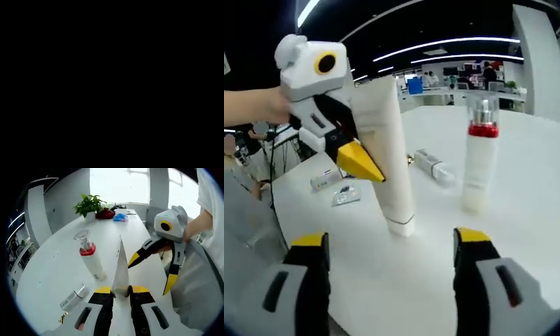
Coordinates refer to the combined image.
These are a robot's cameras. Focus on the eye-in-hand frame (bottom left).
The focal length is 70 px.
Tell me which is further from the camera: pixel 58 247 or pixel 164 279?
pixel 58 247

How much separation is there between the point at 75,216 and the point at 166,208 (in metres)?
2.86

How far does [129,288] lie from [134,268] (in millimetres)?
179

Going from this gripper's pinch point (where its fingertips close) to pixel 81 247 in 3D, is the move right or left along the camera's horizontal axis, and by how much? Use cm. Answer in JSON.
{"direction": "left", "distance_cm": 8.1}

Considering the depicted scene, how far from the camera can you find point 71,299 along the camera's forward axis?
0.15 metres

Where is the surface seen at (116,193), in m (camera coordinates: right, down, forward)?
(-0.063, -1.691, 1.576)

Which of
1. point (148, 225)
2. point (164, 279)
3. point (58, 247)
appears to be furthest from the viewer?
point (148, 225)

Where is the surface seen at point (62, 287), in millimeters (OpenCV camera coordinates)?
(-225, 132, 204)

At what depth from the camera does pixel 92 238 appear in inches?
18.40

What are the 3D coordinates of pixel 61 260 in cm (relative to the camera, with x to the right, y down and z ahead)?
(-32.1, 3.5, 31.8)

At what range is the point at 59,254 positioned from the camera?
363 millimetres

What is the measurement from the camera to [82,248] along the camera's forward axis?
15.1 centimetres

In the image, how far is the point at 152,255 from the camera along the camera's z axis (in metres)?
0.32

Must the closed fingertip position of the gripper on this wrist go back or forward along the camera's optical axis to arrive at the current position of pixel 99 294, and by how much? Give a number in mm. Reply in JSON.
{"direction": "back", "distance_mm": 44}

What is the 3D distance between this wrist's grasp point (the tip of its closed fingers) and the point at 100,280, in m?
0.14

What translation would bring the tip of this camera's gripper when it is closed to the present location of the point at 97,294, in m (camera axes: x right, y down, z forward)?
(-0.025, -0.001, -0.044)

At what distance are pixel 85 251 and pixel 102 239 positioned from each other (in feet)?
1.01

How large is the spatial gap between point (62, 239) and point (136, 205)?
202.7 centimetres

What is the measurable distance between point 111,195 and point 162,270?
7.301 feet

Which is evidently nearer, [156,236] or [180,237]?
[180,237]

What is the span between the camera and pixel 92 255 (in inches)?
6.48

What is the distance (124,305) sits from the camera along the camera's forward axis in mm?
173

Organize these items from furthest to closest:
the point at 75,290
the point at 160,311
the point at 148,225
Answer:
the point at 148,225 > the point at 75,290 > the point at 160,311

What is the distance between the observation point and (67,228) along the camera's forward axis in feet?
2.44

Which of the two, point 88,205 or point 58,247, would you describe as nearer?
point 58,247

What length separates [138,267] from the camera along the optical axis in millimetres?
275

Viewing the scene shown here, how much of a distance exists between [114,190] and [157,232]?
7.180ft
